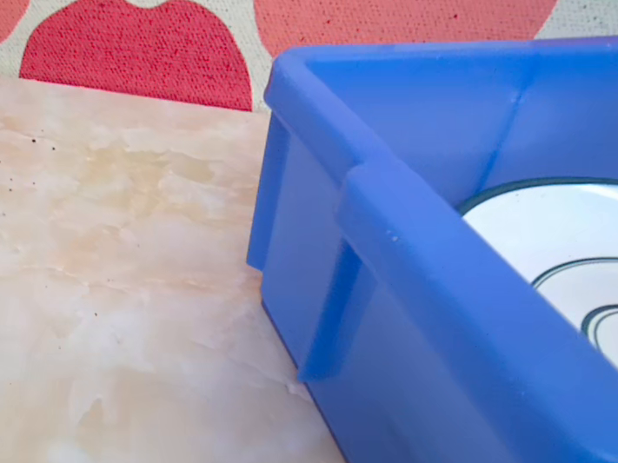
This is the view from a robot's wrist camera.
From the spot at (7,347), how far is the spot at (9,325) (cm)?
~1.2 centimeters
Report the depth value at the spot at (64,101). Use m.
~0.389 meters
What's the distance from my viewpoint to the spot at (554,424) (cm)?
~11.1 centimeters
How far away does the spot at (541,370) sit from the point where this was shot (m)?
~0.120 meters
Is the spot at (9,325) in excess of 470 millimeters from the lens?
No
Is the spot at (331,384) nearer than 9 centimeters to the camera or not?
No
